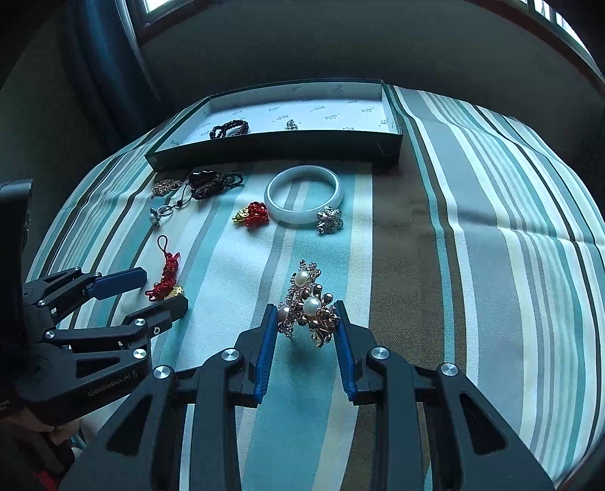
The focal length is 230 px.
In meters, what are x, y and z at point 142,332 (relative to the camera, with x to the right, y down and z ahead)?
(-0.092, 0.045, 0.102)

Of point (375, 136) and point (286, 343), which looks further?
point (375, 136)

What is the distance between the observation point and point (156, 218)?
20.4cm

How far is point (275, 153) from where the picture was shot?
0.23 metres

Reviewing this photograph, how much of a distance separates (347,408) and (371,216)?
13.9 centimetres

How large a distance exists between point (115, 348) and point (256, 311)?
0.10m

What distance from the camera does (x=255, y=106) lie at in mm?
348

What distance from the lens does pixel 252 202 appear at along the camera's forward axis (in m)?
0.20

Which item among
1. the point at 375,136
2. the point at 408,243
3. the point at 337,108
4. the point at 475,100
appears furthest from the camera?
the point at 475,100

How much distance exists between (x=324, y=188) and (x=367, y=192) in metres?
0.04

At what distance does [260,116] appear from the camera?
12.49 inches

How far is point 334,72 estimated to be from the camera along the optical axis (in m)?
0.57

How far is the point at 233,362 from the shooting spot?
7.3 cm

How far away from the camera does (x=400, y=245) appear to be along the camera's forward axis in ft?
0.52

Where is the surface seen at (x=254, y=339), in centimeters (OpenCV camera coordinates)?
(-2.1, 3.6, 9.0)

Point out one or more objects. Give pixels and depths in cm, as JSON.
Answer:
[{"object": "pearl-and-gold brooch", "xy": [308, 302], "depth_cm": 10.8}]

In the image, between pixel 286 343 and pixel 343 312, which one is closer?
pixel 343 312

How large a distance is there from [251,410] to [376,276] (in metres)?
0.12
